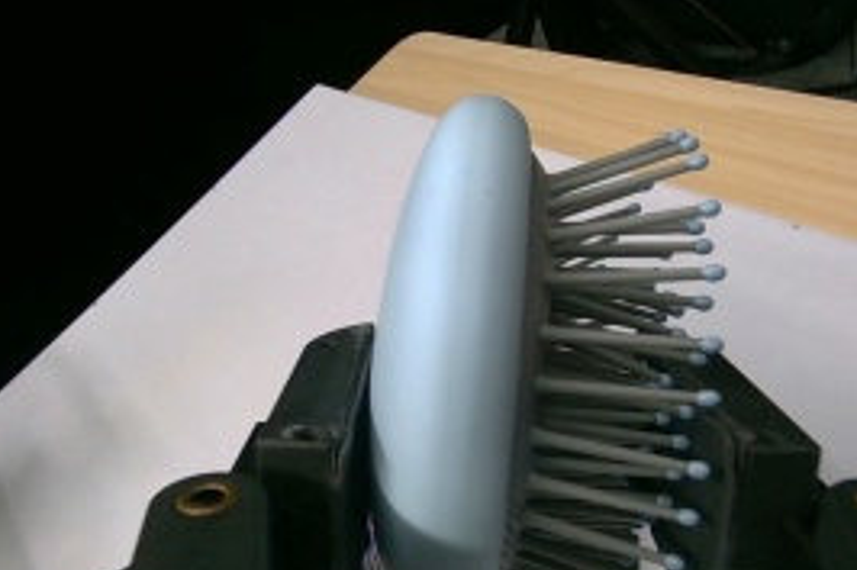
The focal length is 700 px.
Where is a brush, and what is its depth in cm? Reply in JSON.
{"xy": [536, 439], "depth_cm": 8.8}
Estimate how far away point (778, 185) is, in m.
0.348
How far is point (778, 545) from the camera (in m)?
0.074
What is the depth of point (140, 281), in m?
0.513
